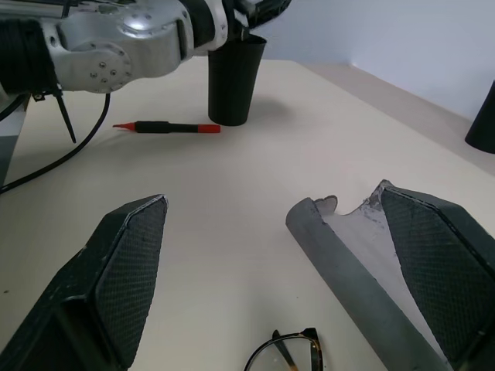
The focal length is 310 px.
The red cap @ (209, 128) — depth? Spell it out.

sixteen inches

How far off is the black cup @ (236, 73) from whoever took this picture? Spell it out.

fifteen inches

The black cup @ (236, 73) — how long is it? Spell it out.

five inches

